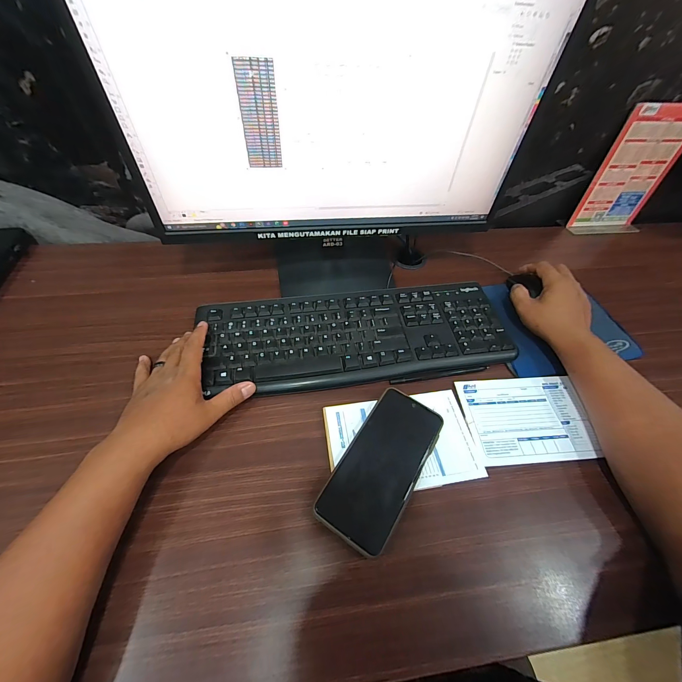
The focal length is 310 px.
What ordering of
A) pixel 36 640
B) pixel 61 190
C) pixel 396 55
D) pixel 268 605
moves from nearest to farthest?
pixel 36 640
pixel 268 605
pixel 396 55
pixel 61 190

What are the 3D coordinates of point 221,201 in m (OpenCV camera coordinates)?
(-0.159, -0.186, 0.407)

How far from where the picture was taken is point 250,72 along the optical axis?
0.310 meters

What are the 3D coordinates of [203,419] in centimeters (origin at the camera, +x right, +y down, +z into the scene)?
(-14.9, 8.5, 33.2)

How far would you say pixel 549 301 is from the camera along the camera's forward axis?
0.423m

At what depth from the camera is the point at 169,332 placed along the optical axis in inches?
17.57

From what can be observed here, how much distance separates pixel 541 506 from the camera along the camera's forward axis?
327 millimetres

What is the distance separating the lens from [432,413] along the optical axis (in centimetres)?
36.0

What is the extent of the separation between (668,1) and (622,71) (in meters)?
0.071

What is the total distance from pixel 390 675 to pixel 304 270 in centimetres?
48.8

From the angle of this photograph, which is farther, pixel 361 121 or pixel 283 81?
pixel 361 121

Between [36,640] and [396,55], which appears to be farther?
[396,55]

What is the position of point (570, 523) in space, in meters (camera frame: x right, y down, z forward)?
(0.239, 0.190, 0.319)

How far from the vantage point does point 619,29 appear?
0.423m

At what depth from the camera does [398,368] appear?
402 millimetres

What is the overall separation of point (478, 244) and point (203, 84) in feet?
1.580

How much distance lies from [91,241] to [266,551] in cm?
61.6

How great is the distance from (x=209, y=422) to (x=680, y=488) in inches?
18.29

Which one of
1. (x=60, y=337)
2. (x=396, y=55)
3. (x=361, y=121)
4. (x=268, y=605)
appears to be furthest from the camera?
(x=60, y=337)

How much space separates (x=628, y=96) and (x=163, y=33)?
0.672 metres

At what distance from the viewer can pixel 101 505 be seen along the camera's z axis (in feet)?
0.830

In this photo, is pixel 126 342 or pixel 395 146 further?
pixel 126 342

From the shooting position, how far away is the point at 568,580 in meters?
0.288
